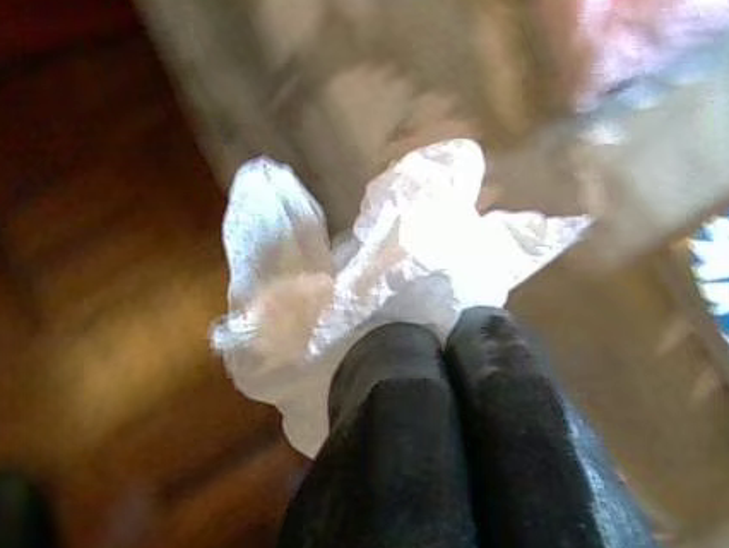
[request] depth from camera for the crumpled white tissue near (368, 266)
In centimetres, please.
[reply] 10.5 cm.
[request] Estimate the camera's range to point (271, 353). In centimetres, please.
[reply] 11.1 cm.
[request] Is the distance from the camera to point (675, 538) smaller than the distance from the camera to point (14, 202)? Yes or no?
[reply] Yes.
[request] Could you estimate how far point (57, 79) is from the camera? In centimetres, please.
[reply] 88.9 cm.
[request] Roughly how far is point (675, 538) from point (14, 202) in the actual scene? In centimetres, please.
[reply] 85.2 cm.
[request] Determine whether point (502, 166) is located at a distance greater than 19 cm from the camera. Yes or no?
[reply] Yes.
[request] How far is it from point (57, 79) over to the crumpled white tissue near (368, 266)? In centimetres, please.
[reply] 90.4 cm.
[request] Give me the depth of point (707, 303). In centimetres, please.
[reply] 22.2 cm.
